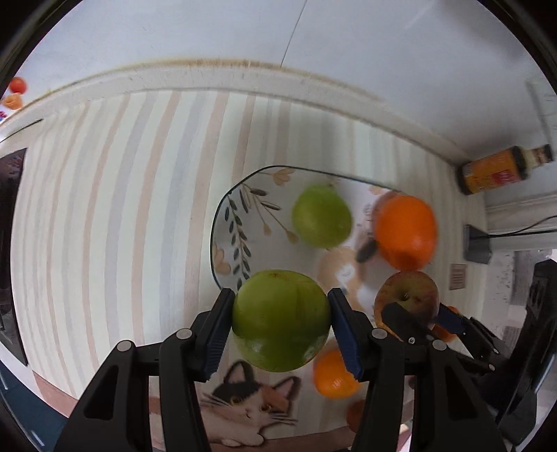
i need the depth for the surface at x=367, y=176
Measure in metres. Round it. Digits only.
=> 0.26
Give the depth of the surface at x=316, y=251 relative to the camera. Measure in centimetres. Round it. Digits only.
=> 23
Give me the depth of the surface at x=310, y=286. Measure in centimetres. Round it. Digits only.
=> 11
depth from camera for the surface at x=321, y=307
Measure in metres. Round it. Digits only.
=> 0.10
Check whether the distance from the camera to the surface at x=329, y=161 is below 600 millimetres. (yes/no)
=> yes
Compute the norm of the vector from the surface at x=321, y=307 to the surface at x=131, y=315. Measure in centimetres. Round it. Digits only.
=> 21
